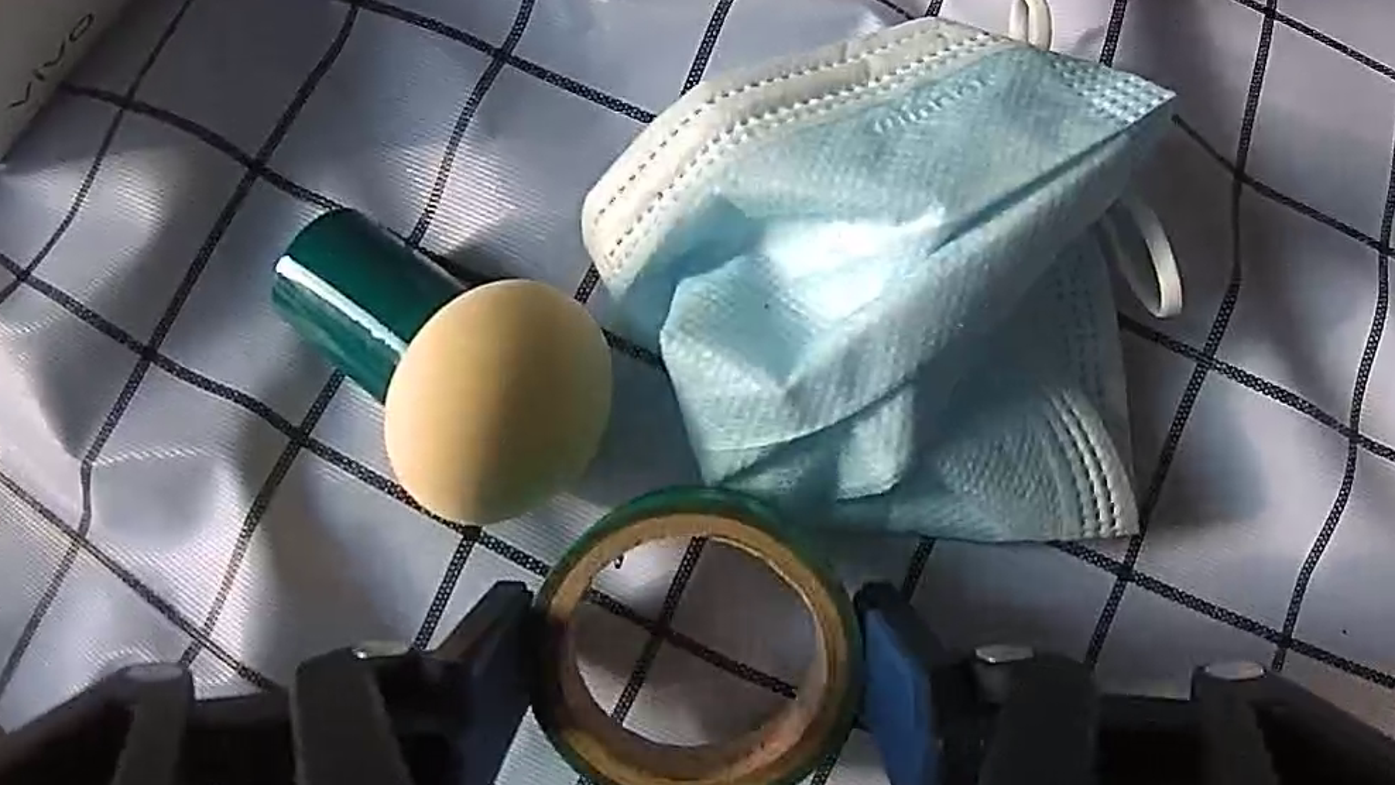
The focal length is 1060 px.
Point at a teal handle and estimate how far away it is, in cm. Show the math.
Location: (364, 297)
Opposite edges: (318, 348), (396, 239)
Size in pixels = sqrt((396 - 318)**2 + (348 - 239)**2) = 134 px
Real size ~ 2.1 cm
Depth = focal length * real size / size in pixels = 1060 * 2.1 / 134 = 16.6 cm
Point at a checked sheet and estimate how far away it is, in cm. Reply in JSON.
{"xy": [1384, 124], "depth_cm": 17.9}
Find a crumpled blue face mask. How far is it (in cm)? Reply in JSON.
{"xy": [891, 278], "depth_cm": 13.8}
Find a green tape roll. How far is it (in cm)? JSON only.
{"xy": [624, 775], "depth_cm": 13.0}
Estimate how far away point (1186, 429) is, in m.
0.169
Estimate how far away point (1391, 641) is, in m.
0.157
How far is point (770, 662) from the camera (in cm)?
16.5
